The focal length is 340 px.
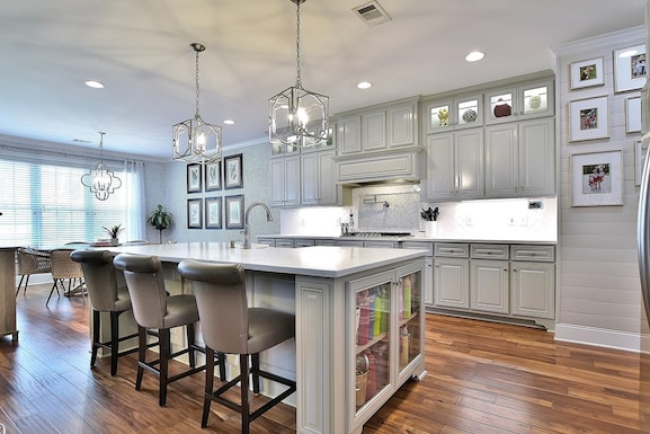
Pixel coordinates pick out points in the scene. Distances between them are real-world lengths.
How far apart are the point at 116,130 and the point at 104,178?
2.64 feet

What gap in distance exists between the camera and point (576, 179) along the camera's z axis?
3013mm

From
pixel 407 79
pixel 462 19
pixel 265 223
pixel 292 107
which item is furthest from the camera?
pixel 265 223

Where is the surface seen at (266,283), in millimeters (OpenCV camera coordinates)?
(-360, 410, 2102)

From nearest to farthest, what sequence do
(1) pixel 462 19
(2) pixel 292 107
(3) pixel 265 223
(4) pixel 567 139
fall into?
(2) pixel 292 107, (1) pixel 462 19, (4) pixel 567 139, (3) pixel 265 223

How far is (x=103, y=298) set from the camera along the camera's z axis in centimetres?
242

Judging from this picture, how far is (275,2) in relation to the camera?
2.36 m

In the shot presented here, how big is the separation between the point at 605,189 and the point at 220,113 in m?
4.45

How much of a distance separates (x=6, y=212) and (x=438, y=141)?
708 cm

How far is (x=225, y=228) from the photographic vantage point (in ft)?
22.8

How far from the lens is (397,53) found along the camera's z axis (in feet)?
10.2

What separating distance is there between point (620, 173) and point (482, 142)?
4.32 feet

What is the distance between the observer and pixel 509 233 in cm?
398

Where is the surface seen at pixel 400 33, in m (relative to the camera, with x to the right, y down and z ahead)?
(0.61, -1.47, 2.75)

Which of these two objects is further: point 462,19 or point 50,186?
point 50,186

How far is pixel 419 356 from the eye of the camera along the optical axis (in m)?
2.34

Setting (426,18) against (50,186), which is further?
(50,186)

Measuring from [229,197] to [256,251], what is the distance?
185 inches

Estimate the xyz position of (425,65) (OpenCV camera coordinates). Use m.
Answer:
(0.98, -1.48, 3.36)

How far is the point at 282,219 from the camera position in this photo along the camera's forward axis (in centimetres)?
612

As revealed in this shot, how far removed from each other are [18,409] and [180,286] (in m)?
1.13

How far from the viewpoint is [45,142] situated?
626cm

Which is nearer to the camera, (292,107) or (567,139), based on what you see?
(292,107)
